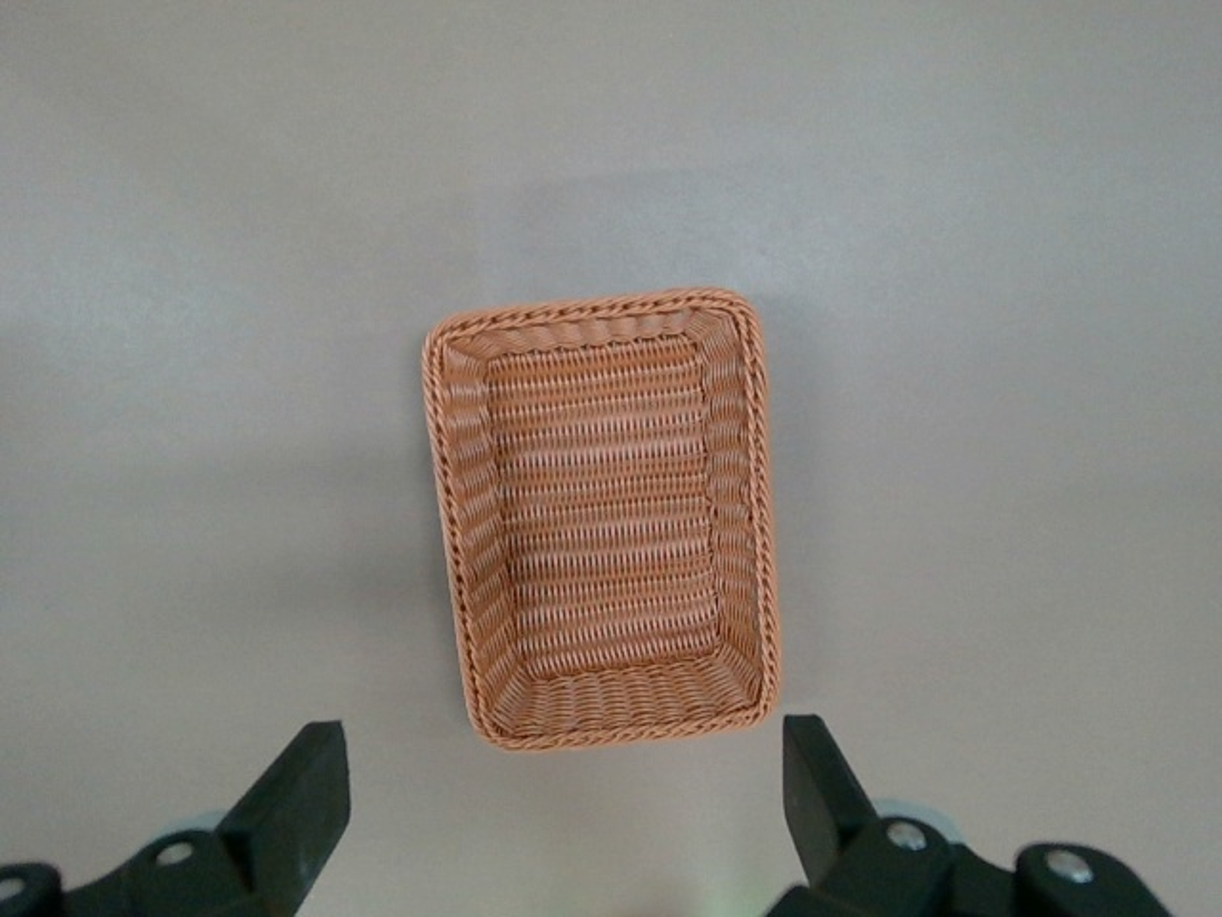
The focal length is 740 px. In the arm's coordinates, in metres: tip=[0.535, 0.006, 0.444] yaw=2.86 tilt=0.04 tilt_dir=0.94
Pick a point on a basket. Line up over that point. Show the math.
Basket: pixel (600, 425)
Where the gripper would land: (604, 450)
Offset right in the image ~ -0.004 m
Offset up in the image ~ 0.021 m
Image right, in the arm's axes = (cos(yaw), sin(yaw)) = (cos(2.86), sin(2.86)) = (-0.961, 0.278)
Image up, in the arm's axes = (-sin(yaw), cos(yaw)) = (-0.278, -0.961)
Move = offset right * image right + offset up * image up = -0.004 * (-0.961, 0.278) + 0.021 * (-0.278, -0.961) = (-0.002, -0.021) m
Target = tip + move = (0.535, 0.006) + (-0.002, -0.021) = (0.533, -0.015) m
Distance to move = sqrt((-0.002)**2 + (-0.021)**2) = 0.021 m
Lined up before the move (within 0.02 m)? 0.021 >= 0.02, so no
